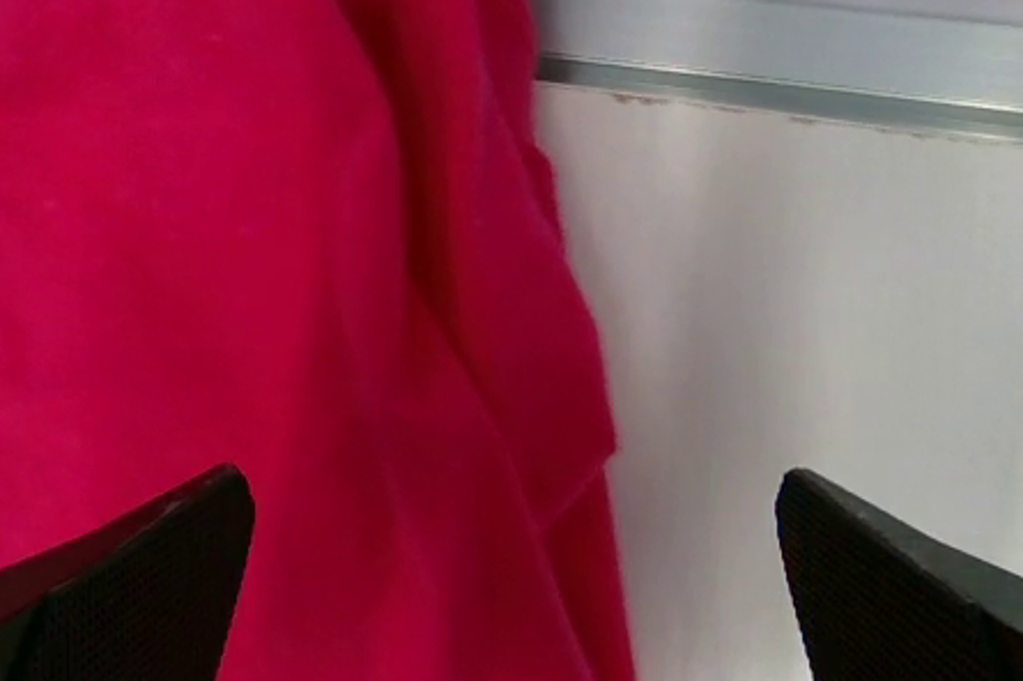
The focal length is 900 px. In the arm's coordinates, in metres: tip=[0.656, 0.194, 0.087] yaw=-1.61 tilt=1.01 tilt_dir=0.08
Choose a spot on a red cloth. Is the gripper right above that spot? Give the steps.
Red cloth: pixel (182, 196)
Going straight down, the gripper lands at: (546, 491)
Error right in the picture ~ -0.071 m
Error up in the picture ~ 0.059 m
Picture right, in the arm's axes = (cos(yaw), sin(yaw)) = (cos(-1.61), sin(-1.61)) = (-0.039, -0.999)
Picture up, in the arm's axes = (-sin(yaw), cos(yaw)) = (0.999, -0.039)
Move = error right * picture right + error up * picture up = -0.071 * (-0.039, -0.999) + 0.059 * (0.999, -0.039) = (0.062, 0.069) m
Target = tip + move = (0.656, 0.194) + (0.062, 0.069) = (0.718, 0.263) m
Length of the move = sqrt(0.062**2 + 0.069**2) = 0.093 m
Lined up (within 0.02 m)? 0.093 >= 0.02, so no
